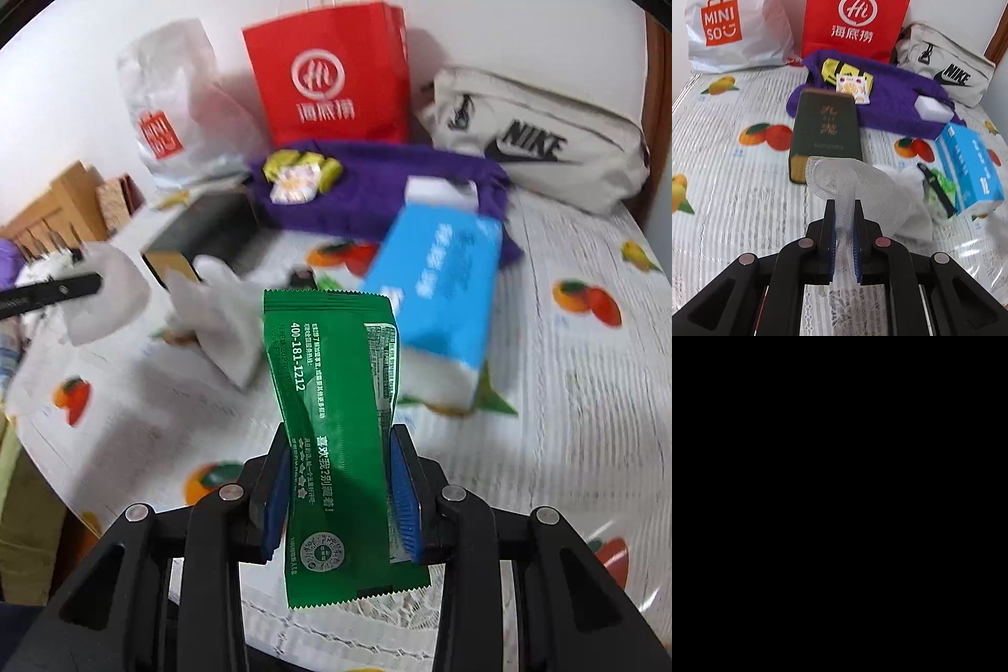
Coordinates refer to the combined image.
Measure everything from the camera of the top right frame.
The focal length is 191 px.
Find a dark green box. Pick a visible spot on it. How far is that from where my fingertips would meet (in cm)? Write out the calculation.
Where the fingertips would meet: pixel (841, 206), depth ≈ 13.1 cm
Dark green box: pixel (825, 131), depth ≈ 21.1 cm
Ahead = object depth − fingertip depth = 21.1 − 13.1 = 8.0 cm
Right of the fingertips ≈ -1.8 cm
Down from the fingertips ≈ -6.4 cm
Straight-line distance = √(ahead² + right² + down²) = √(8.0² + (-1.8)² + (-6.4)²) = 10.4 cm
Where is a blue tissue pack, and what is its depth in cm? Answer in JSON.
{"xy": [968, 165], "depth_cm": 24.6}
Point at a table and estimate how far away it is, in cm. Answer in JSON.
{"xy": [728, 190], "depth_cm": 20.5}
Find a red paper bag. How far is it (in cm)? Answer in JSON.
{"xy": [855, 10], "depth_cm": 32.6}
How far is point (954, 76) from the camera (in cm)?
43.4
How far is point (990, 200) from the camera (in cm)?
21.4
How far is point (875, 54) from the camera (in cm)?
42.0
